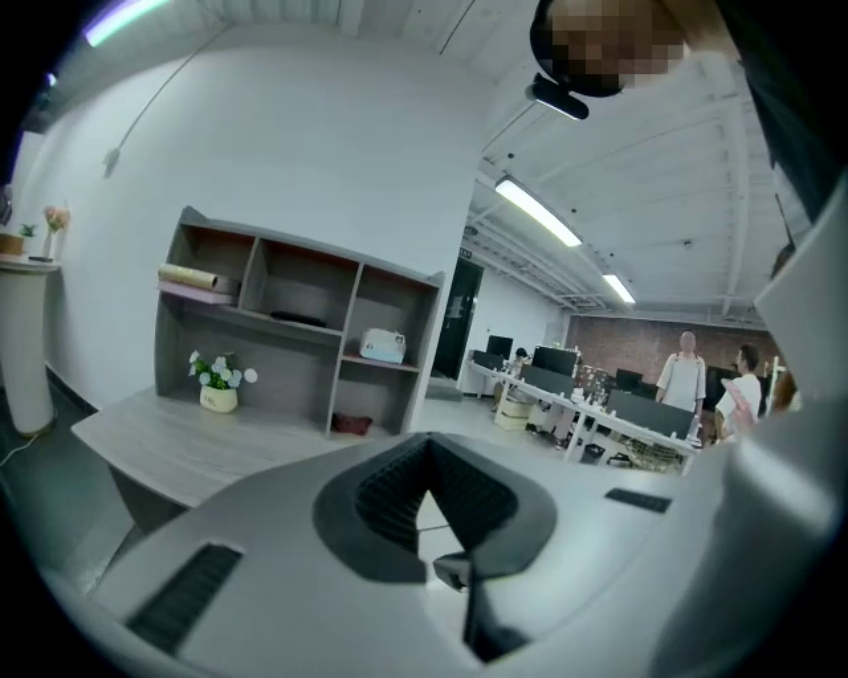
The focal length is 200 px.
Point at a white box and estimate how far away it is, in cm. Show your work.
Location: (383, 348)
Endpoints: (360, 341), (406, 349)
Span in the image = √((406 − 360)² + (349 − 341)²) = 47 px
Physical span ≈ 14.2 cm
Depth = focal length × physical span / span in the image = 200 × 14.2 / 47 = 60.4 cm
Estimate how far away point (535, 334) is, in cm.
429.0
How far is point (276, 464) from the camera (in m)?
0.358
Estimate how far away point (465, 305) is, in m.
3.807
